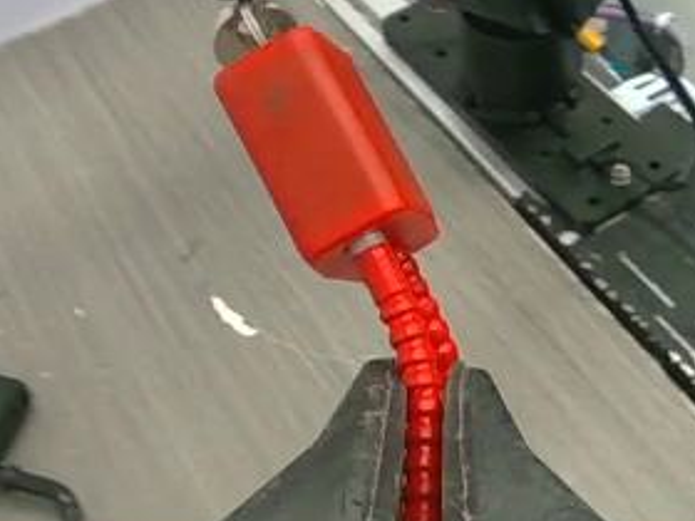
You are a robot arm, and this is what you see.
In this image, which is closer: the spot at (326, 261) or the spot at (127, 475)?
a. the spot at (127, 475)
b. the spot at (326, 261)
b
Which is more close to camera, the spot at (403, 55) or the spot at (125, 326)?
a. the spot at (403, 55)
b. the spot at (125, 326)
b
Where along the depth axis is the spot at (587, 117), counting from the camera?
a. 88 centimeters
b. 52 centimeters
b
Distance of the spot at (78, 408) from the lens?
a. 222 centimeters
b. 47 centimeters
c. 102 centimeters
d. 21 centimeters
b
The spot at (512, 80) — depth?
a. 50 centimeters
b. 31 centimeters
a
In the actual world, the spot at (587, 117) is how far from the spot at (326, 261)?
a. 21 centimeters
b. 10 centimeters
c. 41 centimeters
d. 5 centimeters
c
